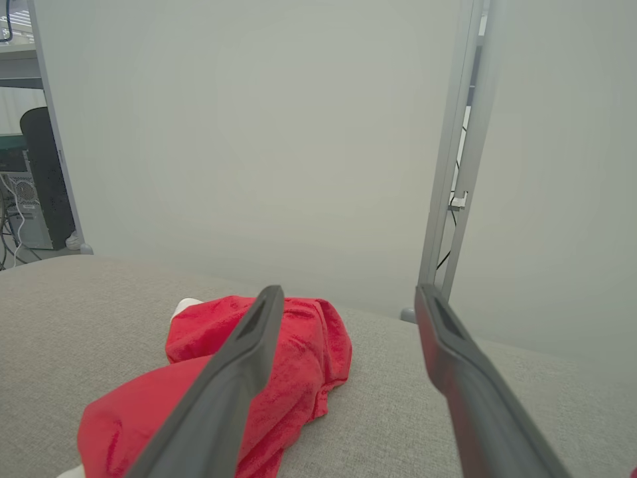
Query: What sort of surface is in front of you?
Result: A grey, fabric-like surface
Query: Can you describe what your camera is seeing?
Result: My two grey gripper fingers are reaching over a grey surface where a crumpled red cloth lies, with pale panels standing behind it.
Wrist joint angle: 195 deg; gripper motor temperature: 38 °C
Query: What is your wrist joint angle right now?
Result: 195 deg
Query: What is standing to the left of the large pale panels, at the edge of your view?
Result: Computer-like equipment with cables
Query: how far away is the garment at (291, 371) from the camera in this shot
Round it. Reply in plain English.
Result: About 9 inches from the camera.
